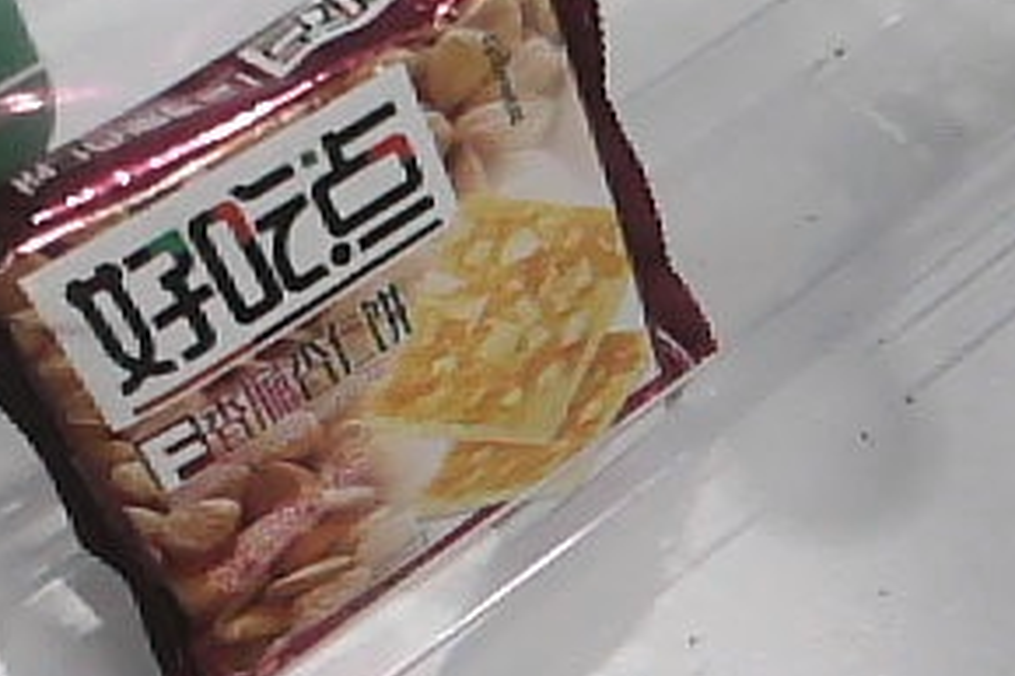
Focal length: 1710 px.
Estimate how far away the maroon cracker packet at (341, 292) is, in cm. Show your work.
Real size ≈ 13.3 cm
Endpoints: (56, 482), (613, 112)
Size in the image = √((613 - 56)² + (482 - 112)²) = 669 px
Depth = focal length × real size / size in the image = 1710 × 13.3 / 669 = 34.0 cm
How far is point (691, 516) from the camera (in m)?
0.41
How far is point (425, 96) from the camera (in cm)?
32.2
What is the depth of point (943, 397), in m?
0.43
